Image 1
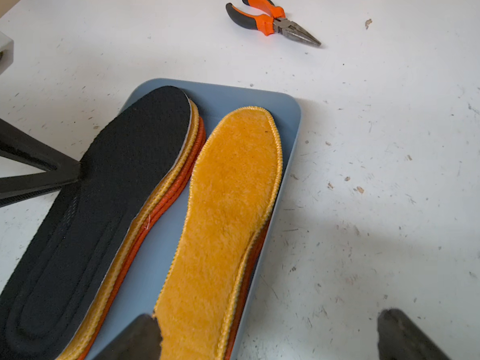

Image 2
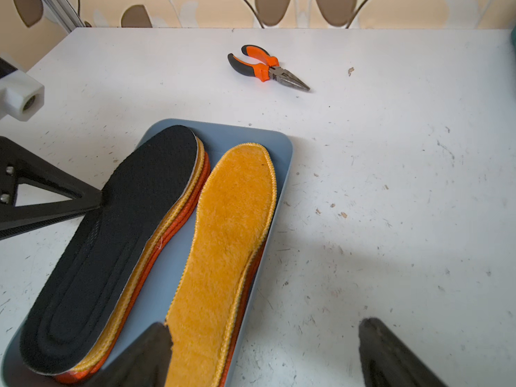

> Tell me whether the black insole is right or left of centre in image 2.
left
